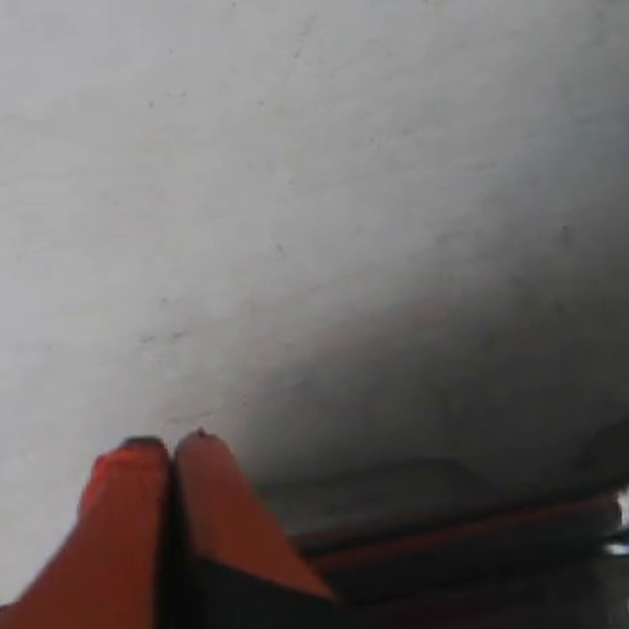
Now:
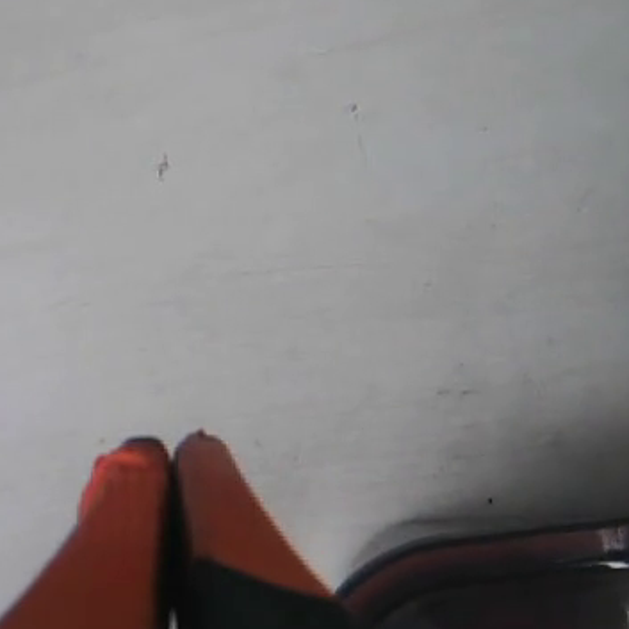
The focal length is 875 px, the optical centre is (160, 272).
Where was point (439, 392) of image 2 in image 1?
[143, 340]
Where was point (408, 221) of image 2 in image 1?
[63, 108]
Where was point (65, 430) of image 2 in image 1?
out of view
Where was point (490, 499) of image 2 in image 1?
hidden
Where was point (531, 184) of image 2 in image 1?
[227, 26]
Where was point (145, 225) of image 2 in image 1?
out of view
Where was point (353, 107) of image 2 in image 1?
out of view
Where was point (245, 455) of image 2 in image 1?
out of view
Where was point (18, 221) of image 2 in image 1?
out of view
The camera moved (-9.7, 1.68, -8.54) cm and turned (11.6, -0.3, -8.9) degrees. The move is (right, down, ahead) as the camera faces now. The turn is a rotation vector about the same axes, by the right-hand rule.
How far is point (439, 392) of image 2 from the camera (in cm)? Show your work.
In image 1: (143, 340)
Lens distortion: small
Without the rotation = (143, 340) rotated by (-11.6, 0.3, 8.9) degrees = (122, 520)
Parallax in x = 122 - 439 = -317 px
Pixels from centre = 122 - 160 = -38 px
Depth = (focal length * move right - pixels from centre * move ahead) / parallax = (875 * (-9.7) - (-38) * (-8.54)) / (-317) = (-8487.5 - 324.52) / (-317) = -8812.02 / (-317) = 27.8 cm
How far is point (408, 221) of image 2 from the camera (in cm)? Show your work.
In image 1: (63, 108)
Lens distortion: small
Without the rotation = (63, 108) rotated by (-11.6, 0.3, 8.9) degrees = (82, 274)
Parallax in x = 82 - 408 = -326 px
Pixels from centre = 82 - 160 = -78 px
Depth = (focal length * move right - pixels from centre * move ahead) / parallax = (875 * (-9.7) - (-78) * (-8.54)) / (-326) = (-8487.5 - 666.12) / (-326) = -9153.62 / (-326) = 28.1 cm
